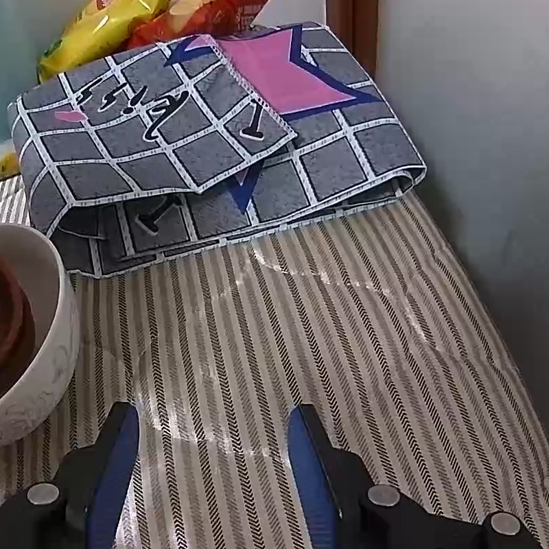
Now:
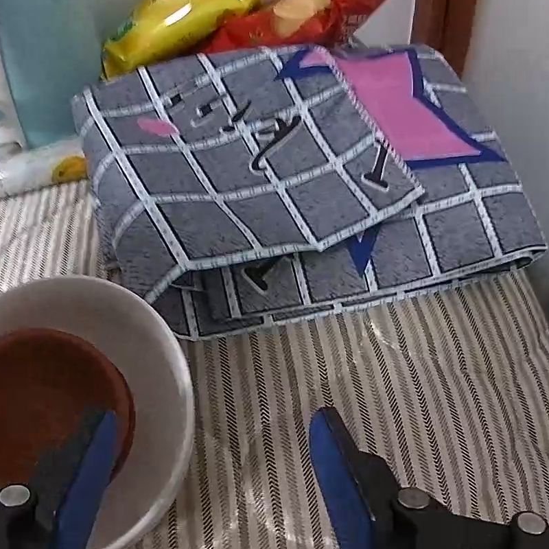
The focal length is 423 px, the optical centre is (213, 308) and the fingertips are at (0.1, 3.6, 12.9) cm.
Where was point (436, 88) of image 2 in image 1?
[314, 52]
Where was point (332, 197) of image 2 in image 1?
[212, 151]
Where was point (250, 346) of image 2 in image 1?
[144, 279]
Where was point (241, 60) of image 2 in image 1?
[138, 54]
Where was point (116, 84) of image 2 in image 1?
[40, 88]
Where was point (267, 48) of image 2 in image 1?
[161, 42]
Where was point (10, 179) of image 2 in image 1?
out of view
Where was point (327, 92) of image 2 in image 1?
[210, 68]
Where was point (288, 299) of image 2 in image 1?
[176, 238]
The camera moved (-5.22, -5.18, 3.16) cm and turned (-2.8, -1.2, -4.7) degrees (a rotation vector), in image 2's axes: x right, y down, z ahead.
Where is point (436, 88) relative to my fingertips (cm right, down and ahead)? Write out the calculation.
In image 1: (314, 52)
Lens distortion: too large to triangulate
Estimated depth: about 22.7 cm
Right of the camera: about 15.0 cm
Down from the camera: about -14.7 cm
From the fingertips = (right, down, depth) - fingertips = (15.0, -14.7, 22.7) - (0.1, 3.6, 12.9) = (14.9, -18.3, 9.8) cm
Between the fingers? no
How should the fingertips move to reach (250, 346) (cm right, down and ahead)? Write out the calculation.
In image 1: (144, 279)
Lens distortion: small
With the camera's turn undone = (144, 279) rotated by (2.8, 1.2, 4.7) degrees = (156, 253)
Parallax in x = 156 - 250 = -94 px
Pixels from centre = 156 - 213 = -57 px
Depth = (focal length * move right - pixels from centre * move ahead) / parallax = (423 * (-5.22) - (-57) * 3.16) / (-94) = (-2208.06 - (-180.12)) / (-94) = -2027.94 / (-94) = 21.6 cm
Right of the camera = (x - centre x) * depth / focal length = (250 - 213) * 21.6 / 423 = 1.9 cm
Down from the camera = (y - centre y) * depth / focal length = (346 - 308) * 21.6 / 423 = 1.9 cm
From the fingertips = (right, down, depth) - fingertips = (1.9, 1.9, 21.6) - (0.1, 3.6, 12.9) = (1.8, -1.7, 8.7) cm
Between the fingers? no
